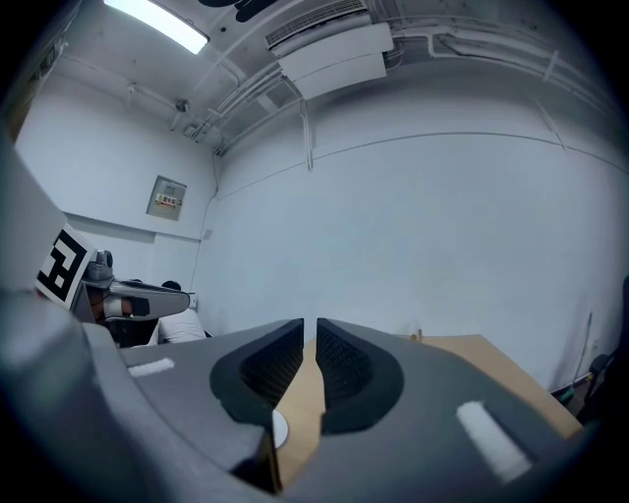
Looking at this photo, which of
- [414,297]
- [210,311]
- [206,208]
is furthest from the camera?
[206,208]

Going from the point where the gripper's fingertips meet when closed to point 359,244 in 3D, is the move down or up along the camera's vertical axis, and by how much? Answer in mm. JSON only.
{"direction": "up", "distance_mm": 77}

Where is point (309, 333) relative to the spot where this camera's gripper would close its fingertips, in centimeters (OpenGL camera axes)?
(-1.4, -57.0, -89.3)

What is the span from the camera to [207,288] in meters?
1.749

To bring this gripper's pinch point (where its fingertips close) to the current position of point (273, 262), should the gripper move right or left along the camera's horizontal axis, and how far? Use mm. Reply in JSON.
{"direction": "left", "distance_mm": 316}

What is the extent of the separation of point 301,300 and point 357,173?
3.317 feet

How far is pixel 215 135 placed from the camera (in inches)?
64.29

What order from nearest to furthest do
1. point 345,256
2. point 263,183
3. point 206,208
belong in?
point 345,256 → point 263,183 → point 206,208

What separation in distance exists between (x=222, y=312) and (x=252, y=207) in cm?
126.2

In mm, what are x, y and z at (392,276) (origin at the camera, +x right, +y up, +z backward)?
(473, -168, -807)

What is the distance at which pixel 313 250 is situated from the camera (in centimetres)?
107.8

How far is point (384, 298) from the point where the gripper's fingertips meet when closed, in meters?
0.865

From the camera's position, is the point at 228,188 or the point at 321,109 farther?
the point at 228,188

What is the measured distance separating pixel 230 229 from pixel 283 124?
1411 millimetres

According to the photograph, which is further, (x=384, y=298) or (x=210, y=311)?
(x=210, y=311)

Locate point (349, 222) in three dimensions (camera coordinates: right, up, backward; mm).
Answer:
(250, 170, -975)

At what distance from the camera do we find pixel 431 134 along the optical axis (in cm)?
74.1

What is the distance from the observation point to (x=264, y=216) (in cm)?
136.5

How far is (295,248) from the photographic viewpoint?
1.153 meters

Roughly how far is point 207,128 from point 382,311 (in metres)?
2.825

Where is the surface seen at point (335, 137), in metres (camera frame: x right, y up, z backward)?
(0.209, 0.977, -1.134)

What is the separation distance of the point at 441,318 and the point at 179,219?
9.027 ft

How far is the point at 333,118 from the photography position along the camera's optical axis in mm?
1173

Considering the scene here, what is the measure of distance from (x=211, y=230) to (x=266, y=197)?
43.22 inches

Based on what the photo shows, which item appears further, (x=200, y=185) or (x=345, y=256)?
(x=200, y=185)

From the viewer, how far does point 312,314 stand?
101.1cm

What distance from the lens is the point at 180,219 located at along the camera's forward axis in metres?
1.583
